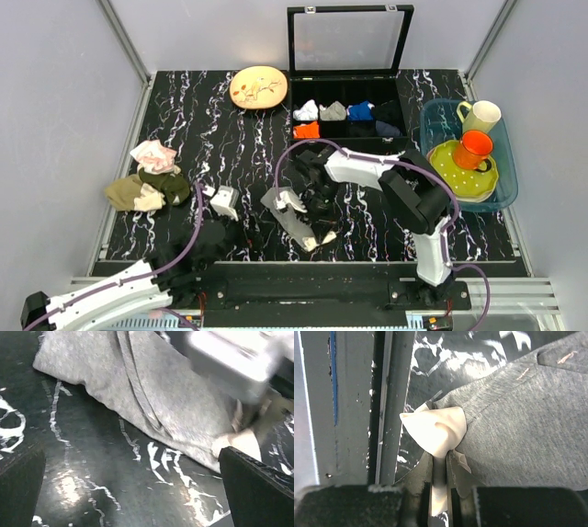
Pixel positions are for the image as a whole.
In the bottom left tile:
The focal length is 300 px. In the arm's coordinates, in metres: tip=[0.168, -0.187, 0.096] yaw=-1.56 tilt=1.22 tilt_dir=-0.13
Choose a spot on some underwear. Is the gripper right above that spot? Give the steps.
Underwear: pixel (121, 381)
Where the gripper would land: (91, 474)
Offset right in the picture ≈ 0.017 m
Offset up in the picture ≈ 0.075 m
Picture right, in the arm's axes = (cos(yaw), sin(yaw)) = (cos(-1.56), sin(-1.56)) = (0.011, -1.000)
Picture up, in the arm's axes = (-sin(yaw), cos(yaw)) = (1.000, 0.011)
Move = offset right × picture right + offset up × picture up = 0.017 × (0.011, -1.000) + 0.075 × (1.000, 0.011) = (0.075, -0.016) m
Target = tip + move = (0.168, -0.187) + (0.075, -0.016) = (0.243, -0.203) m
Distance to move = √(0.075² + (-0.016)²) = 0.077 m
Lined up (within 0.02 m)? 0.077 ≥ 0.02, so no
